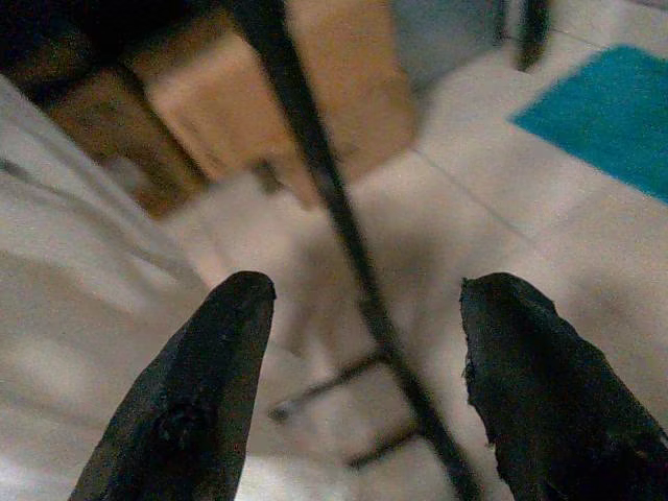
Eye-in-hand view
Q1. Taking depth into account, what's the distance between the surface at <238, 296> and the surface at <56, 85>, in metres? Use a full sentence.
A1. The surface at <238, 296> and the surface at <56, 85> sit about 1.019 meters from each other.

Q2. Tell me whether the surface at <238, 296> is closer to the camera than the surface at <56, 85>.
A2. yes

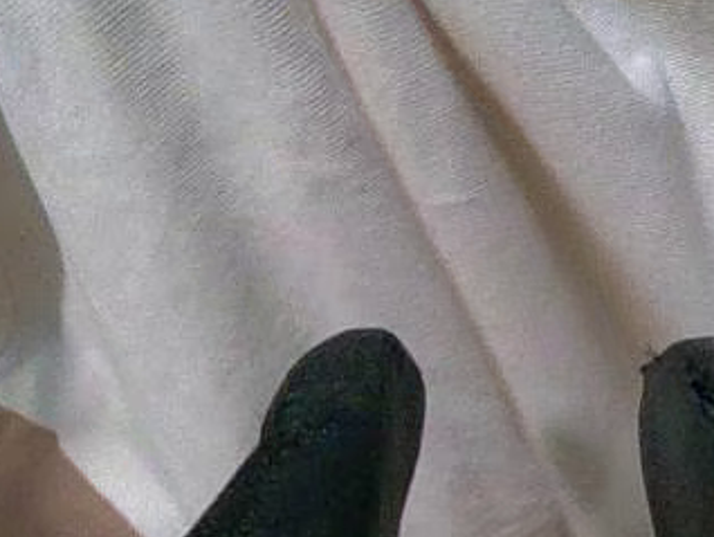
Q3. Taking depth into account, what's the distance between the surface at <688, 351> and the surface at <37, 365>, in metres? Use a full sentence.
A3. The surface at <688, 351> and the surface at <37, 365> sit about 0.195 meters from each other.

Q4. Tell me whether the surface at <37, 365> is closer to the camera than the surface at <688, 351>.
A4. no

